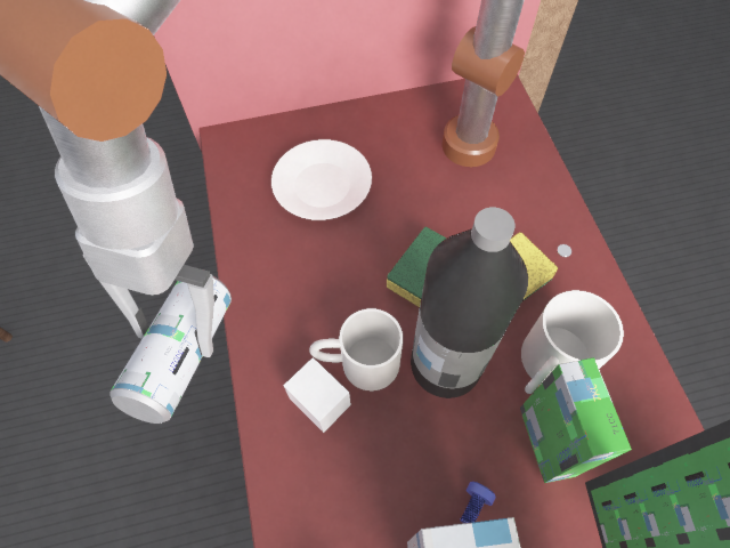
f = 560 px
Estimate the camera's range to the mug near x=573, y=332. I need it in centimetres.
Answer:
69.9cm from the camera.
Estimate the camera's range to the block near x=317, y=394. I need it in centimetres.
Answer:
61.8cm from the camera.
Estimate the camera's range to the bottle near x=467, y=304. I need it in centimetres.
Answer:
45.6cm from the camera.
